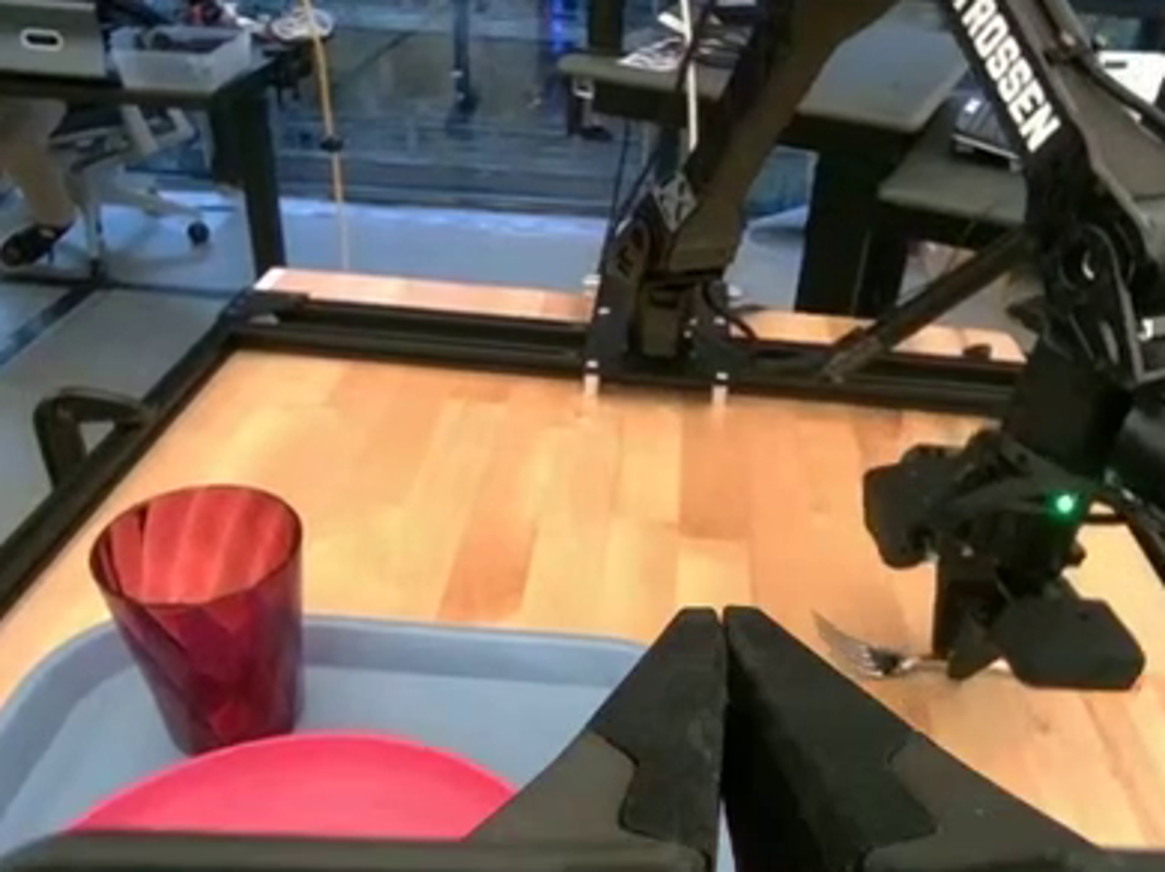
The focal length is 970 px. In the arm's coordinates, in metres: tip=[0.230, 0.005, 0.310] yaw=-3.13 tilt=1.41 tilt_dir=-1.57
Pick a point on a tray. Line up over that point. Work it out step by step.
Tray: pixel (491, 694)
Going straight down, the gripper lands: below the picture
Offset right in the picture ≈ -0.055 m
Offset up in the picture ≈ 0.306 m
Picture right, in the arm's axes = (cos(yaw), sin(yaw)) = (cos(-3.13), sin(-3.13)) = (-1.000, -0.012)
Picture up, in the arm's axes = (-sin(yaw), cos(yaw)) = (0.012, -1.000)
Move = offset right * picture right + offset up * picture up = -0.055 * (-1.000, -0.012) + 0.306 * (0.012, -1.000) = (0.059, -0.305) m
Target = tip + move = (0.230, 0.005) + (0.059, -0.305) = (0.289, -0.300) m
Length of the move = sqrt(0.059^2 + (-0.305)^2) = 0.311 m
Lined up already (within 0.02 m)? 0.311 >= 0.02, so no
